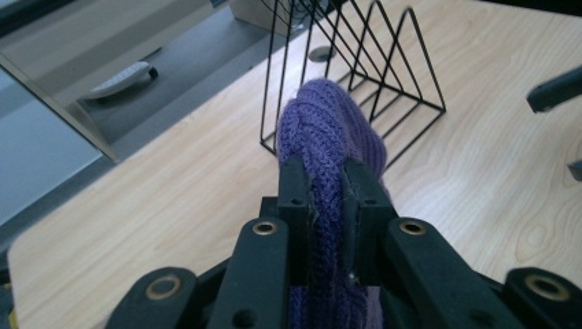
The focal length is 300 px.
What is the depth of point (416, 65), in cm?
44.8
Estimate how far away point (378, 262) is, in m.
0.079
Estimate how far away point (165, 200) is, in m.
0.399
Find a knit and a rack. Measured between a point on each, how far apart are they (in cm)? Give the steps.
Knit: at (326, 133), depth ≈ 11.2 cm
Rack: at (401, 76), depth ≈ 44.1 cm
Gap across the image ≈ 19.2 cm
Depth gap = 44.1 - 11.2 = 32.9 cm
Distance = sqrt(gap across the image^2 + depth gap^2) = sqrt(19.2^2 + 32.9^2) = 38.1 cm
